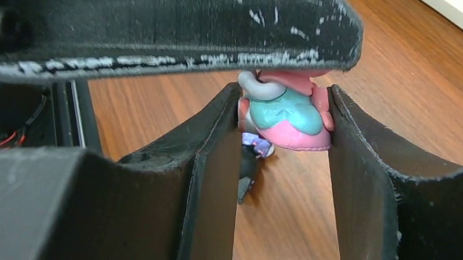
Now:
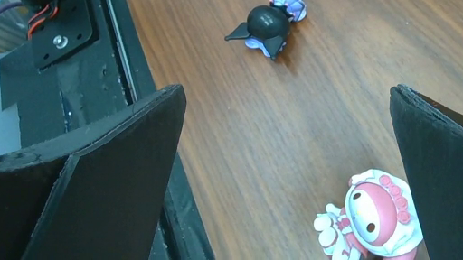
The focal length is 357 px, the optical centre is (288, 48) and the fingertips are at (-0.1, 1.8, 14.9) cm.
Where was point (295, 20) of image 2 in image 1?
[263, 157]
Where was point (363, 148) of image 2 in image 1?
out of view
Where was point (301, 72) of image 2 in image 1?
[269, 213]
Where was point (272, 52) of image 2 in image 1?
[240, 196]
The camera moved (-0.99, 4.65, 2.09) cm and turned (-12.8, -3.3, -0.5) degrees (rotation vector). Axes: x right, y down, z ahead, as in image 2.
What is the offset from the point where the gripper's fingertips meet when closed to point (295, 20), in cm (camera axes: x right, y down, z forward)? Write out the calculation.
Same point in image 1: (263, 157)
Lens distortion: small
Corrected for the turn = (263, 157) rotated by (12.8, 3.3, 0.5) degrees = (284, 74)
Parallax in y = 74 - 20 = 54 px
Pixels from centre = 74 - 48 = 26 px
Depth = (focal length * move down - pixels from centre * move ahead) / parallax = (357 * 4.65 - 26 * 2.09) / 54 = (1660.05 - 54.34) / 54 = 1605.71 / 54 = 29.7 cm
Right of the camera = (x - centre x) * depth / focal length = (295 - 288) * 29.7 / 357 = 0.6 cm
Down from the camera = (y - centre y) * depth / focal length = (20 - 48) * 29.7 / 357 = -2.3 cm
Offset = (right, down, depth) - fingertips = (0.6, -2.3, 29.7) - (-0.1, 1.8, 14.9) = (0.7, -4.1, 14.8) cm
Would the fingertips close on that exact spot? no
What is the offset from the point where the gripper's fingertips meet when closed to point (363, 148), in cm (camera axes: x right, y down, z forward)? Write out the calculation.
Same point in image 1: out of view, so can't triangulate
Depth ≈ 25.0 cm
Right of the camera = (x - centre x) * depth / focal length = (363 - 288) * 25.0 / 357 = 5.3 cm
Down from the camera = (y - centre y) * depth / focal length = (148 - 48) * 25.0 / 357 = 7.0 cm
Offset = (right, down, depth) - fingertips = (5.3, 7.0, 25.0) - (-0.1, 1.8, 14.9) = (5.4, 5.2, 10.1) cm
Would the fingertips close on that exact spot? no
